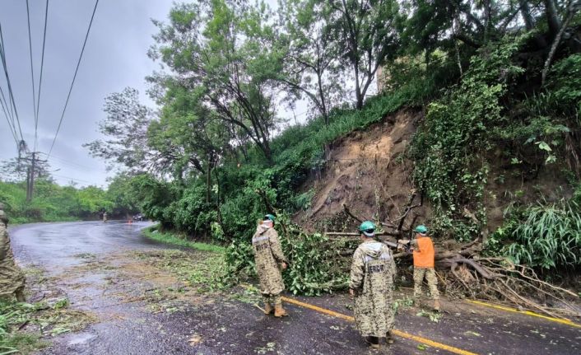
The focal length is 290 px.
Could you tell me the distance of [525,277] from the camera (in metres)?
5.54

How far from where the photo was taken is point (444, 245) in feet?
21.4

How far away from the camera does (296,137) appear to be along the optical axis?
657 inches

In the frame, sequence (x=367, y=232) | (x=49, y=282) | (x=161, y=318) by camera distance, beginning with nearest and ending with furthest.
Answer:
1. (x=367, y=232)
2. (x=161, y=318)
3. (x=49, y=282)

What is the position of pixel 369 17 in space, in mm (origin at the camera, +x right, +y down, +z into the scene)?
(3553, -7144, 12828)

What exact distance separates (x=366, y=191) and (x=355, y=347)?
645cm

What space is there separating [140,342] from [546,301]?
21.8ft

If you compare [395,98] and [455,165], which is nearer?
[455,165]

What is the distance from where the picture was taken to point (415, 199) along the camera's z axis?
819 centimetres

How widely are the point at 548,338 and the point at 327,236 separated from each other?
404 centimetres

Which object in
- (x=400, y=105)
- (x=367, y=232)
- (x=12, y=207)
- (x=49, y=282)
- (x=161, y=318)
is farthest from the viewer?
(x=12, y=207)

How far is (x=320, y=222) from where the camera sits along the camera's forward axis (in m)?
9.96

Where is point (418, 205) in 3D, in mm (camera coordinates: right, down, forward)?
(3105, 679, 6957)

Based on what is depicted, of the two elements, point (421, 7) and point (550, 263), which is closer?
point (550, 263)

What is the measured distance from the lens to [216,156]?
1784cm

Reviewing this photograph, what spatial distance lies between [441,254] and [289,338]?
404 centimetres

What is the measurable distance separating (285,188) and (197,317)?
27.6 feet

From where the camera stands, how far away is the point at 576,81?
6.51 meters

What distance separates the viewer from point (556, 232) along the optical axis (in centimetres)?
542

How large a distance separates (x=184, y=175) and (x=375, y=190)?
16.4 meters

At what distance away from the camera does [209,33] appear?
13.5 metres

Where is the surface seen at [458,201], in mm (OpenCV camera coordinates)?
(4343, 616, 7398)
